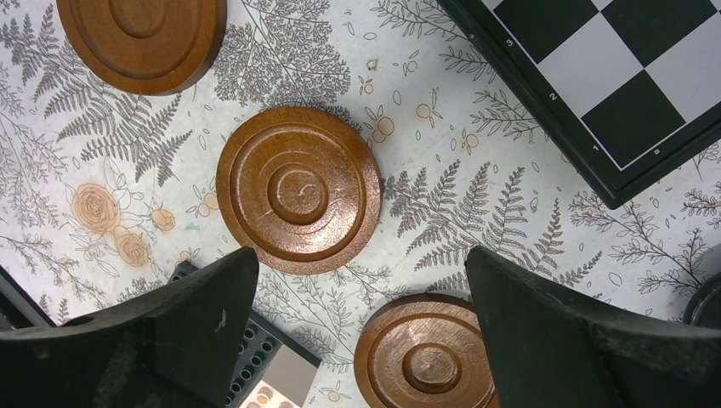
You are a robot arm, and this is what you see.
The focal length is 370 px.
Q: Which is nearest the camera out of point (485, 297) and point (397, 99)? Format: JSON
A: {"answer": "point (485, 297)"}
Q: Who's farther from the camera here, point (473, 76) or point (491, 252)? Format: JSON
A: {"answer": "point (473, 76)"}
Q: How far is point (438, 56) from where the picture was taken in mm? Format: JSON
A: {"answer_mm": 211}
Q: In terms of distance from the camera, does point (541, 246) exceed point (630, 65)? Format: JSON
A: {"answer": true}
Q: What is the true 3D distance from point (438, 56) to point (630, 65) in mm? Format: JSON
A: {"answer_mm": 95}
